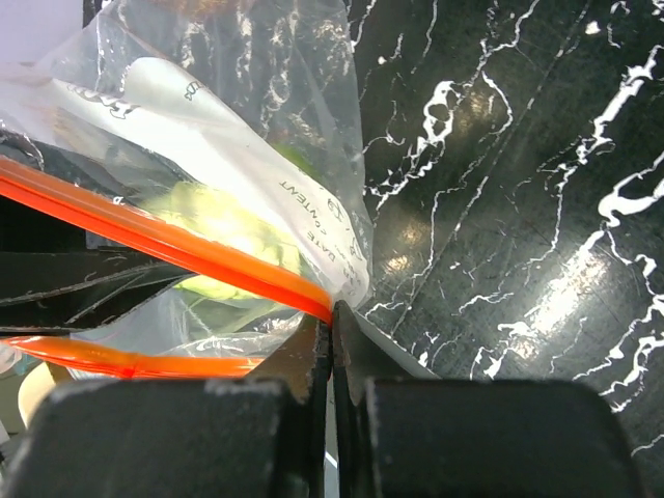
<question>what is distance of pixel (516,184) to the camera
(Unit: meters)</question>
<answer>~0.27 meters</answer>
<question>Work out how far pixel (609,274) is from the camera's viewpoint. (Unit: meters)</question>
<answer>~0.24 meters</answer>
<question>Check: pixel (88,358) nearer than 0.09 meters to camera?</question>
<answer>no</answer>
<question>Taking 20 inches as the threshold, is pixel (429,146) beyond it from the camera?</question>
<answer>no</answer>
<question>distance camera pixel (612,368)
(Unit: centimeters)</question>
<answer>~25 centimeters</answer>
